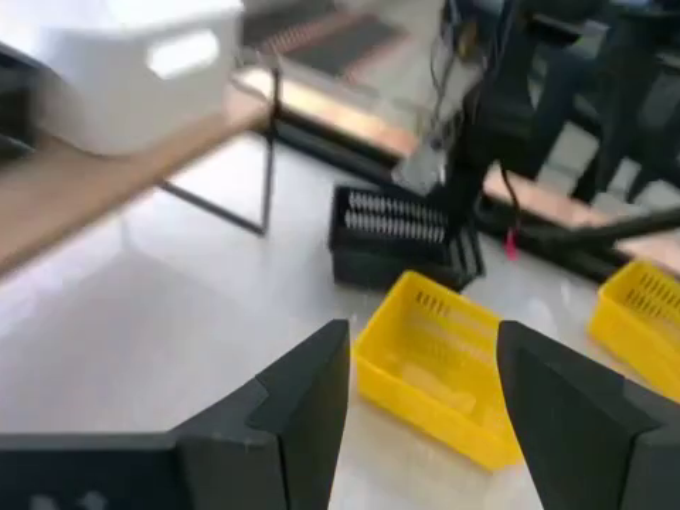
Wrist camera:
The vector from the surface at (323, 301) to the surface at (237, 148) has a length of 27.4 cm.
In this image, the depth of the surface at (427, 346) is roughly 42.0 cm.
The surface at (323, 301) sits 45.2 cm from the camera.
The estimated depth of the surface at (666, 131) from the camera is 23.5 cm.
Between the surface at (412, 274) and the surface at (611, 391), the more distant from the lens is the surface at (412, 274).
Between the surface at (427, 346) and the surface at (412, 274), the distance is 7.2 cm.
